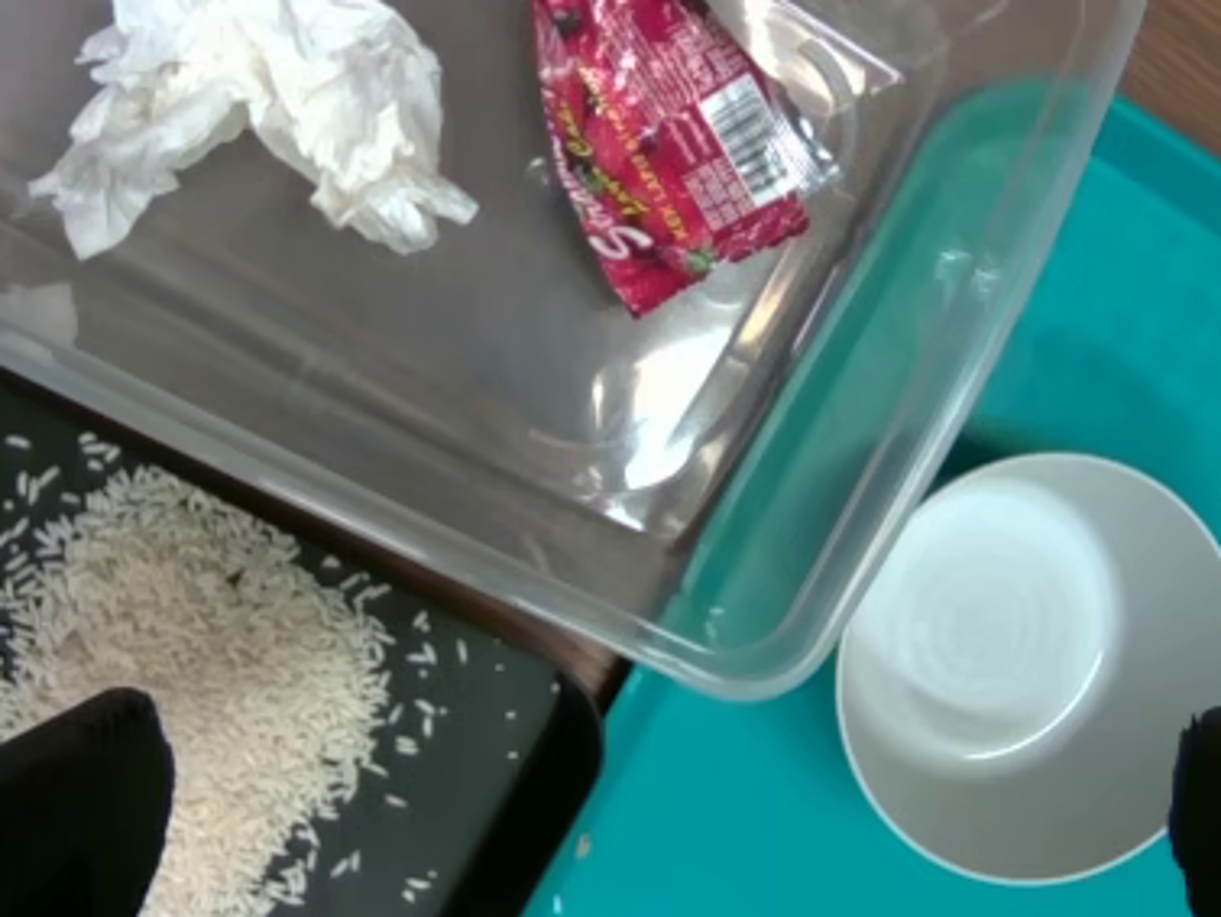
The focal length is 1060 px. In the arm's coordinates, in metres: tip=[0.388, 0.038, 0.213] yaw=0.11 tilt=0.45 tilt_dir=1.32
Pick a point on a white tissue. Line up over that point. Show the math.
White tissue: at (238, 50)
Where the gripper would land: (544, 464)
Error right in the picture ≈ -0.073 m
Error up in the picture ≈ 0.102 m
Picture right, in the arm's axes = (cos(yaw), sin(yaw)) = (cos(0.11), sin(0.11)) = (0.994, 0.110)
Picture up, in the arm's axes = (-sin(yaw), cos(yaw)) = (-0.110, 0.994)
Move = error right · picture right + error up · picture up = -0.073 · (0.994, 0.110) + 0.102 · (-0.110, 0.994) = (-0.084, 0.093) m
New position = tip + move = (0.388, 0.038) + (-0.084, 0.093) = (0.304, 0.131) m
Distance to move = √((-0.084)² + 0.093²) = 0.125 m
Already lined up (within 0.02 m)? 0.125 ≥ 0.02, so no
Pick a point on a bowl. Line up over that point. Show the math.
Bowl: at (1044, 646)
Where the gripper would land: (544, 464)
Error right in the picture ≈ 0.158 m
Error up in the picture ≈ -0.059 m
Picture right, in the arm's axes = (cos(yaw), sin(yaw)) = (cos(0.11), sin(0.11)) = (0.994, 0.110)
Picture up, in the arm's axes = (-sin(yaw), cos(yaw)) = (-0.110, 0.994)
Move = error right · picture right + error up · picture up = 0.158 · (0.994, 0.110) + (-0.059) · (-0.110, 0.994) = (0.164, -0.041) m
New position = tip + move = (0.388, 0.038) + (0.164, -0.041) = (0.552, -0.003) m
Distance to move = √(0.164² + (-0.041)²) = 0.169 m
Already lined up (within 0.02 m)? 0.169 ≥ 0.02, so no
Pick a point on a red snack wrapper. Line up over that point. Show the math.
Red snack wrapper: at (684, 160)
Where the gripper would land: (544, 464)
Error right in the picture ≈ 0.036 m
Error up in the picture ≈ 0.085 m
Picture right, in the arm's axes = (cos(yaw), sin(yaw)) = (cos(0.11), sin(0.11)) = (0.994, 0.110)
Picture up, in the arm's axes = (-sin(yaw), cos(yaw)) = (-0.110, 0.994)
Move = error right · picture right + error up · picture up = 0.036 · (0.994, 0.110) + 0.085 · (-0.110, 0.994) = (0.026, 0.088) m
New position = tip + move = (0.388, 0.038) + (0.026, 0.088) = (0.414, 0.126) m
Distance to move = √(0.026² + 0.088²) = 0.092 m
Already lined up (within 0.02 m)? 0.092 ≥ 0.02, so no
